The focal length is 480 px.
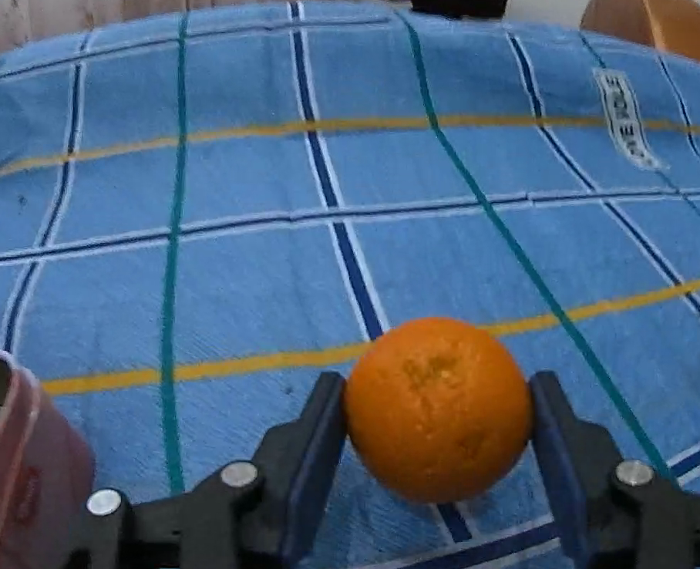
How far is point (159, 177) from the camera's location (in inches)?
9.54

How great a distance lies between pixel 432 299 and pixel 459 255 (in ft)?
0.101

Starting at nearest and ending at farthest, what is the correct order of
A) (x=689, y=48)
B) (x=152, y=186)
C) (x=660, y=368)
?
1. (x=660, y=368)
2. (x=152, y=186)
3. (x=689, y=48)

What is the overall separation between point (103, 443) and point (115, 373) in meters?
0.028

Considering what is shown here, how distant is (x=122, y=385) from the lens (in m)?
0.155

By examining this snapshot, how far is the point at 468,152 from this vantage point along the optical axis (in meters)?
0.266

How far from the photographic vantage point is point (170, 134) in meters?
0.262

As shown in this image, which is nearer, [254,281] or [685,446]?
[685,446]

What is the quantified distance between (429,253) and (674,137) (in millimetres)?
269

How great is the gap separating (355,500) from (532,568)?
56mm

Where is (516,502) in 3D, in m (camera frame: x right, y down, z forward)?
(0.049, 0.068, 0.128)

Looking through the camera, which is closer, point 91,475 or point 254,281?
point 91,475

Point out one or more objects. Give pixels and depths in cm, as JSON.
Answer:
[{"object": "blue checked tabletop", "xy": [266, 216], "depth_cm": 22.2}, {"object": "round orange fruit", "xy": [437, 408], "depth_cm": 9.7}]

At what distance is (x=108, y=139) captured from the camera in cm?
25.8

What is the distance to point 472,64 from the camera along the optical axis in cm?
28.4

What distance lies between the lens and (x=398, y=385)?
4.03 inches

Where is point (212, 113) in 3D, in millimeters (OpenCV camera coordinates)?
(-88, -102, 269)

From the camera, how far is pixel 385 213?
8.84 inches
